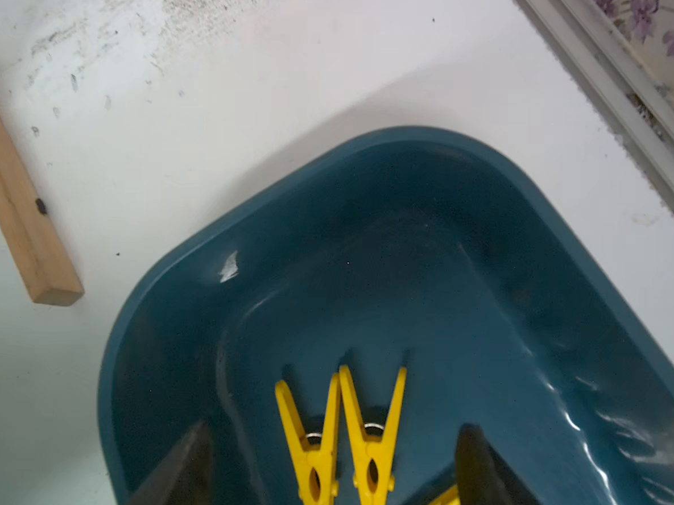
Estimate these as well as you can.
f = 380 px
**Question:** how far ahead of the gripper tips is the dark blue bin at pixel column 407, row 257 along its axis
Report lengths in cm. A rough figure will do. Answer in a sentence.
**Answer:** In the pointing direction, the distance still to close between the jaws and the dark blue bin at pixel column 407, row 257 is 10 centimeters.

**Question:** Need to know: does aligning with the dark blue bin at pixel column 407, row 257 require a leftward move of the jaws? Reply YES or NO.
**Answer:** NO

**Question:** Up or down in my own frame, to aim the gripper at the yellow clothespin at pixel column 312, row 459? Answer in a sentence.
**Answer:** For pointing at the yellow clothespin at pixel column 312, row 459, the required vertical shift in the tool frame is down.

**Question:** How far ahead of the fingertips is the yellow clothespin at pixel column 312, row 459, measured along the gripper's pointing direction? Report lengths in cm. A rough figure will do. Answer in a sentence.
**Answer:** The approach-axis offset between the TCP and the yellow clothespin at pixel column 312, row 459 is 4 centimeters.

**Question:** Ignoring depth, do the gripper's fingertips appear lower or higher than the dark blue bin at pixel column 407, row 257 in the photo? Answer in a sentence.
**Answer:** In the photo, the gripper's fingertips appear lower than the dark blue bin at pixel column 407, row 257.

